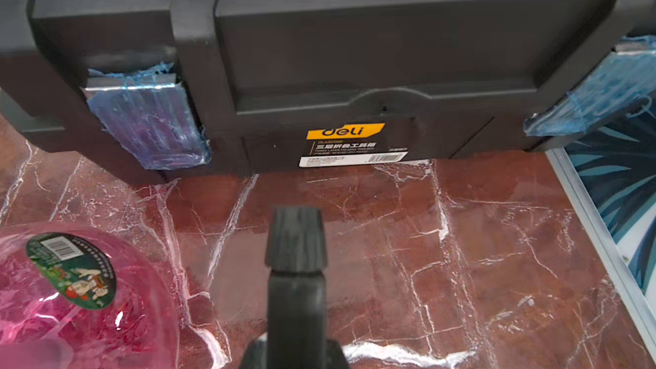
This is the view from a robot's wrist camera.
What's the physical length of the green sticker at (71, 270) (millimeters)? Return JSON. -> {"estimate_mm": 47}
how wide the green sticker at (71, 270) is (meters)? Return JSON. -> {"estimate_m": 0.028}
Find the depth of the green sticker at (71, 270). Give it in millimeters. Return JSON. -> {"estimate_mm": 151}
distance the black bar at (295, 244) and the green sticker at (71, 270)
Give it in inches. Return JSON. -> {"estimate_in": 5.0}
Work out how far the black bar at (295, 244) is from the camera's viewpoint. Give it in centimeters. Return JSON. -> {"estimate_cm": 7.9}
